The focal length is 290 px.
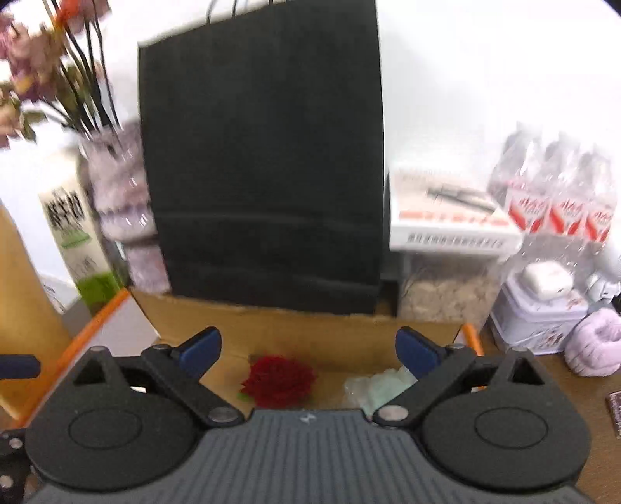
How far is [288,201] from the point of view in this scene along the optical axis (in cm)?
24.6

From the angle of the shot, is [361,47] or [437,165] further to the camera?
[437,165]

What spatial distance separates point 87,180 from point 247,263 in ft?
0.817

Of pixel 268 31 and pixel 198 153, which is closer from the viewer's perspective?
pixel 268 31

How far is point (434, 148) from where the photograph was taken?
0.288 metres

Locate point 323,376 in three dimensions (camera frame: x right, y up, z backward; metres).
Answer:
(0.011, -0.103, -0.243)

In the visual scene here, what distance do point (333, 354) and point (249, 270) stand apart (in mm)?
124

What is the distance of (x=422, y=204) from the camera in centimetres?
20.7

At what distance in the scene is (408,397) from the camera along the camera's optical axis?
63 mm

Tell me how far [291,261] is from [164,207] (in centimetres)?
15.5

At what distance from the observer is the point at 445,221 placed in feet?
0.598

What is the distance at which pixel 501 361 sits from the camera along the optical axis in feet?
0.243

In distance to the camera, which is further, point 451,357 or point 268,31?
point 268,31

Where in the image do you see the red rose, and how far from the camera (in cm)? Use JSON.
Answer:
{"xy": [278, 381], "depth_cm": 22.1}

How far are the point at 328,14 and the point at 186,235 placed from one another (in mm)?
258

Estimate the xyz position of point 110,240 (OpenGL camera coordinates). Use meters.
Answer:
(-0.263, 0.027, -0.315)

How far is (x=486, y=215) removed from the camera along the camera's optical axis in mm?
189

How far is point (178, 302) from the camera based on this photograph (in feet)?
0.839
